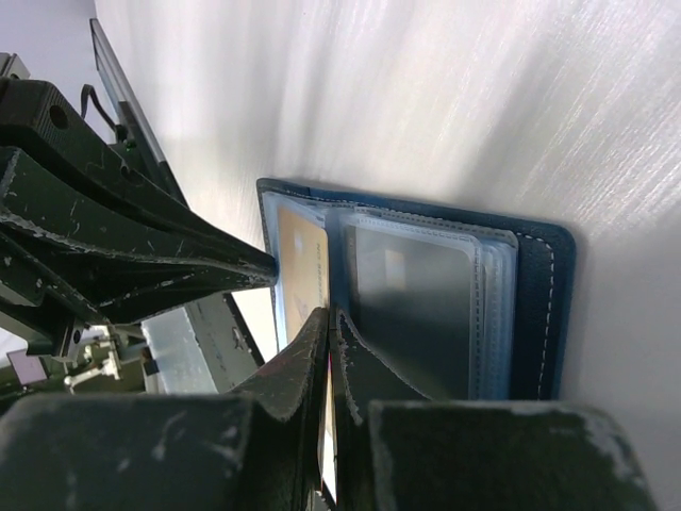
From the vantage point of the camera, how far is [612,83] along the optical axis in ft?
0.239

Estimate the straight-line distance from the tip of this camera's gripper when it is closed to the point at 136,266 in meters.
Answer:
0.091

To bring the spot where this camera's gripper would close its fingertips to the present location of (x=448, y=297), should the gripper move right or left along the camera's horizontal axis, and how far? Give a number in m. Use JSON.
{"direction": "right", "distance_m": 0.032}

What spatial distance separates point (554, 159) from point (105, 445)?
88mm

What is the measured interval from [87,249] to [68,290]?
0.098 ft

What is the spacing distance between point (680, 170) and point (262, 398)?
80 mm

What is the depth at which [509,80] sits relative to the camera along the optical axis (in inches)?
3.50

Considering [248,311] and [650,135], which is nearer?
[650,135]

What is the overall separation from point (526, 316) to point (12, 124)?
0.508 ft

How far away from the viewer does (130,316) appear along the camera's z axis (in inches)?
7.77

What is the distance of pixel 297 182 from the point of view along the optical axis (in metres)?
0.180

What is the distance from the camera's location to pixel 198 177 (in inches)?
12.15

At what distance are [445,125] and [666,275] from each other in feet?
0.193

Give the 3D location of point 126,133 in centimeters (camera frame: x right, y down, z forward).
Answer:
(-24.7, -14.4, 47.6)

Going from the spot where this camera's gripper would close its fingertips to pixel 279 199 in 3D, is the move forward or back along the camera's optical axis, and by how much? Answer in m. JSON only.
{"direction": "forward", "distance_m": 0.031}

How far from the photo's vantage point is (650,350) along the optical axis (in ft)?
0.253

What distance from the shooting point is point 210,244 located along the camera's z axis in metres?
0.182

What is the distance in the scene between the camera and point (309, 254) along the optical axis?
6.36 inches

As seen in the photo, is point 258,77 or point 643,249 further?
point 258,77

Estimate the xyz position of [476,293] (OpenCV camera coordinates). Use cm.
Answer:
(3.3, 0.8, 10.1)

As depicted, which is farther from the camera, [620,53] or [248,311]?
[248,311]

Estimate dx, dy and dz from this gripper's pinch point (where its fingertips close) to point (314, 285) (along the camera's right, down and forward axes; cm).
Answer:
(-0.6, -1.0, 1.3)

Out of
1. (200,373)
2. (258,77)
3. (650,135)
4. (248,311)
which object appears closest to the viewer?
(650,135)

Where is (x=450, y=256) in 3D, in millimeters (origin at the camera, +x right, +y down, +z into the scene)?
(28, -1, 105)

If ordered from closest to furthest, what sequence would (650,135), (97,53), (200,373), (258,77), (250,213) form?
(650,135)
(258,77)
(250,213)
(200,373)
(97,53)

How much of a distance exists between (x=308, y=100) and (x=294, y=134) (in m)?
0.018

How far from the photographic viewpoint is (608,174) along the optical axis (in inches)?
3.02
